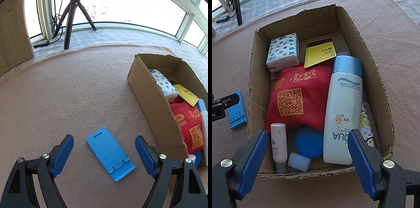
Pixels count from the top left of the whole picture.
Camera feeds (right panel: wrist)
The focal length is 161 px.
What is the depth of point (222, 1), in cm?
45.4
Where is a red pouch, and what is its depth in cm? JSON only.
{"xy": [298, 97], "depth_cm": 20.8}
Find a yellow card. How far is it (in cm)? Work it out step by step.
Pixel: (319, 56)
Opposite edges: (305, 57), (334, 46)
Size in the image = sqrt((334 - 305)**2 + (57 - 46)**2) = 31 px
Physical size ~ 5.1 cm
Distance from the camera = focal length * physical size / size in the image = 161 * 5.1 / 31 = 26.5 cm
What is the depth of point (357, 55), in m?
0.241
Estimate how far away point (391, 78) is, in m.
0.237
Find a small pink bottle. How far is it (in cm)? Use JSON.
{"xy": [277, 141], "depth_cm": 19.9}
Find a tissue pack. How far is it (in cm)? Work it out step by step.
Pixel: (283, 51)
Opposite edges: (266, 57), (298, 48)
Size in the image = sqrt((298 - 266)**2 + (57 - 48)**2) = 33 px
Physical size ~ 5.6 cm
Distance from the camera = focal length * physical size / size in the image = 161 * 5.6 / 33 = 27.3 cm
